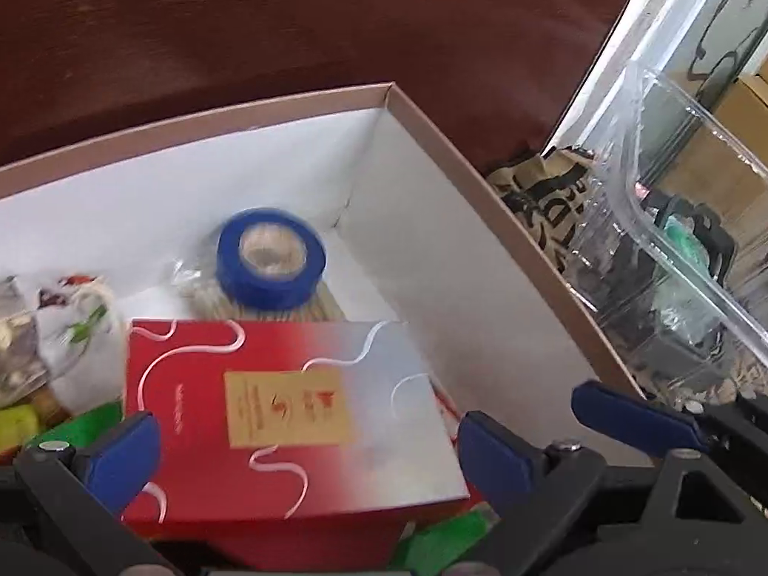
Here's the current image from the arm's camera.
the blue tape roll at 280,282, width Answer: Around 2.2 in across.
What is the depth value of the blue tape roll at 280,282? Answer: Roughly 10.7 in.
